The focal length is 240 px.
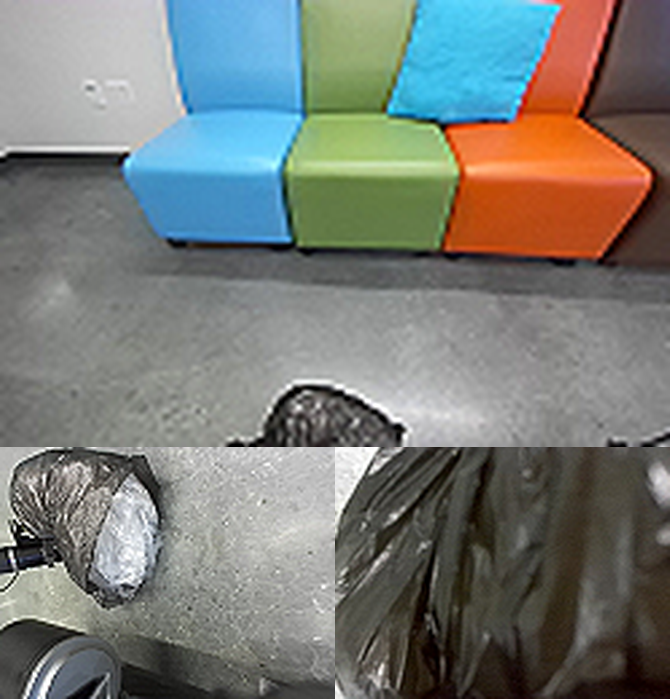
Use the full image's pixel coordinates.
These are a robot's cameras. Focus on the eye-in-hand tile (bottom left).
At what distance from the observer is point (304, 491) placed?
1.115 feet

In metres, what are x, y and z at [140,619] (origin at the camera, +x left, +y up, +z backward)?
(0.065, -0.113, -0.581)

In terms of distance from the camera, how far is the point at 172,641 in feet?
1.74

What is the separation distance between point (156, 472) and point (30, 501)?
0.832 feet

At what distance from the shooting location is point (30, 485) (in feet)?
1.45

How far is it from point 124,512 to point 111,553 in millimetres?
77

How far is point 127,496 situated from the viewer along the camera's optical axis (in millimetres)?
416

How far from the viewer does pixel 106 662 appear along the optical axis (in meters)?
0.32

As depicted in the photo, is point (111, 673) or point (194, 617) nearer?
point (111, 673)

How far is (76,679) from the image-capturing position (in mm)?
284

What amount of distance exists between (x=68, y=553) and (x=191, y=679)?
0.36 meters

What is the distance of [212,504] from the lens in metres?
0.42

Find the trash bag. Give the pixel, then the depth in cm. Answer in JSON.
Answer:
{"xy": [68, 504], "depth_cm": 41.4}

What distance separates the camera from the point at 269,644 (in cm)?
40.4

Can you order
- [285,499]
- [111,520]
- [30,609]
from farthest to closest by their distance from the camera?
[30,609], [111,520], [285,499]

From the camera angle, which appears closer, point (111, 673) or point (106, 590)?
point (111, 673)

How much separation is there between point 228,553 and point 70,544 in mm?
279

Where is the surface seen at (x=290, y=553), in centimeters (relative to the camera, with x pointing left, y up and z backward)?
(-17.8, 2.9, -36.2)
